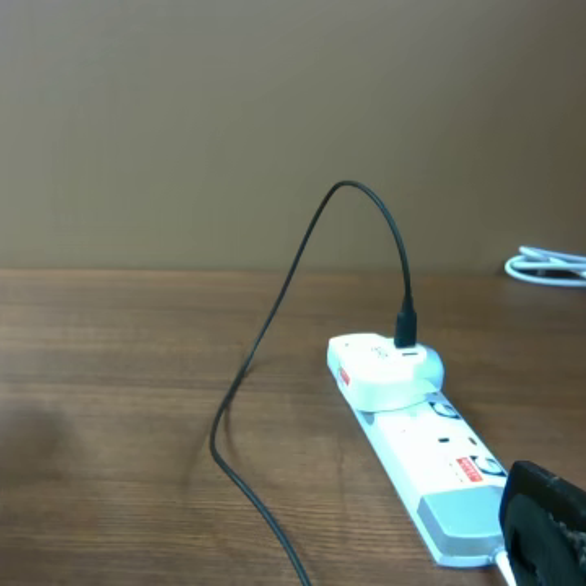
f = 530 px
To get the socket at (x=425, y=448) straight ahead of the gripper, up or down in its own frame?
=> down
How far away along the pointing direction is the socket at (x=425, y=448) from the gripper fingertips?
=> 19.1 centimetres
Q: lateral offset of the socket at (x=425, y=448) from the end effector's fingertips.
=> right: 11.0 centimetres
